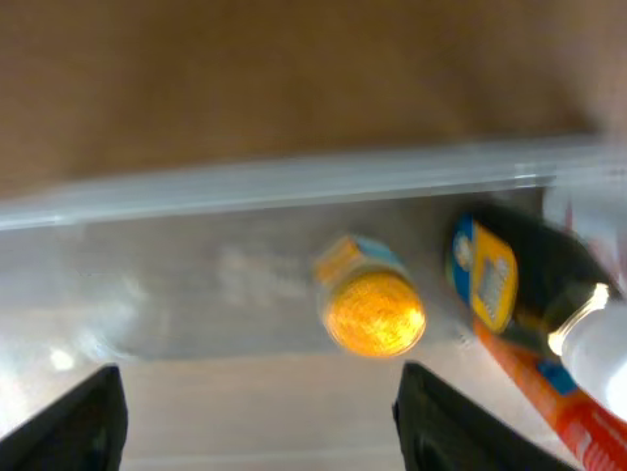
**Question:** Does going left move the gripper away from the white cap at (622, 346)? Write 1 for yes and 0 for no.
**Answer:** 1

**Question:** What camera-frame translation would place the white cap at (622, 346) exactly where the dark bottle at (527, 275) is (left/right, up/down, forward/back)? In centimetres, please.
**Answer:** left: 0.0 centimetres / up: 1.5 centimetres / forward: 4.2 centimetres

